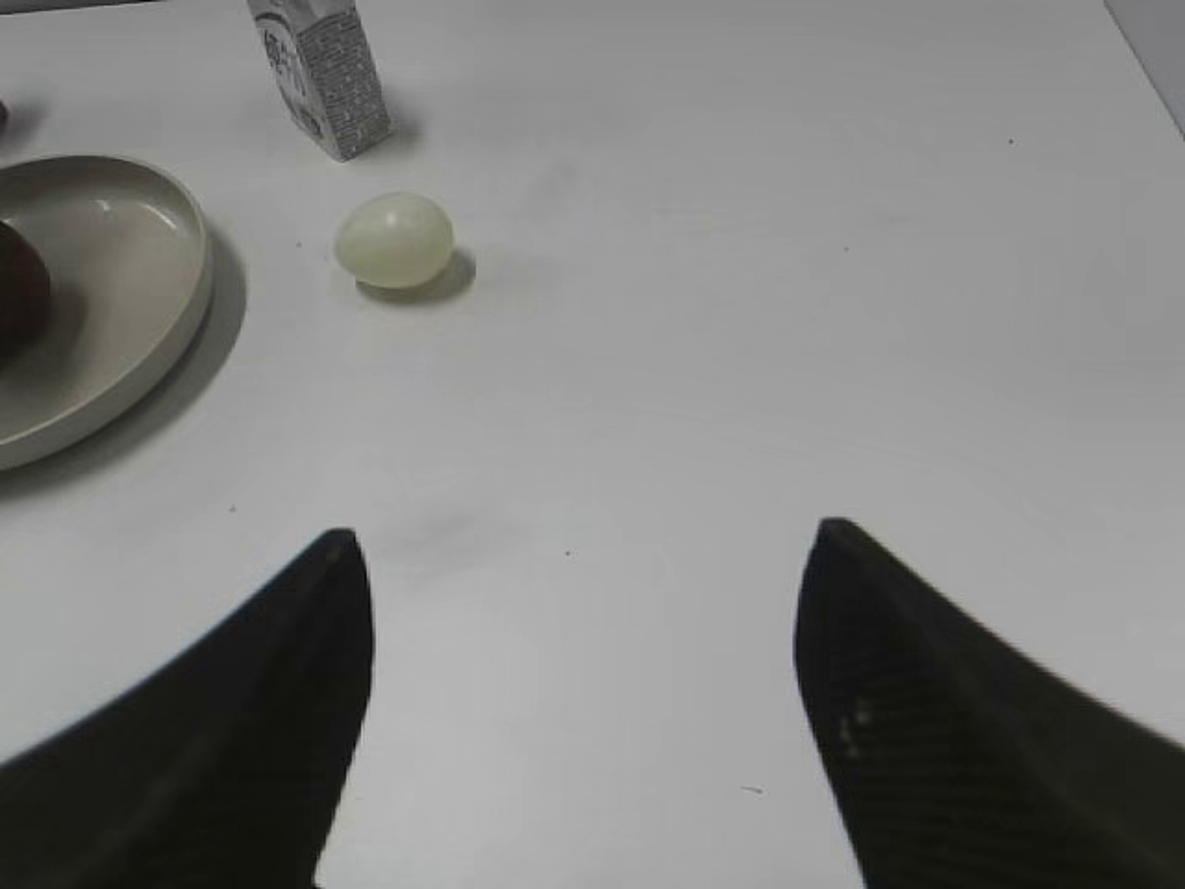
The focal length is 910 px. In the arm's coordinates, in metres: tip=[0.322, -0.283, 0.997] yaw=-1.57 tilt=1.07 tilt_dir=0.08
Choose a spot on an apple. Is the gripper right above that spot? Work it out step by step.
Apple: at (17, 289)
Spot straight below the gripper: (676, 880)
Error right in the image ≈ -0.277 m
Error up in the image ≈ 0.246 m
Image right, in the arm's axes = (cos(yaw), sin(yaw)) = (cos(-1.57), sin(-1.57)) = (0.001, -1.000)
Image up, in the arm's axes = (-sin(yaw), cos(yaw)) = (1.000, 0.001)
Move = error right × image right + error up × image up = -0.277 × (0.001, -1.000) + 0.246 × (1.000, 0.001) = (0.246, 0.277) m
New position = tip + move = (0.322, -0.283) + (0.246, 0.277) = (0.568, -0.006) m
Length of the move = √(0.246² + 0.277²) = 0.370 m
Lined up (within 0.02 m)? 0.370 ≥ 0.02, so no
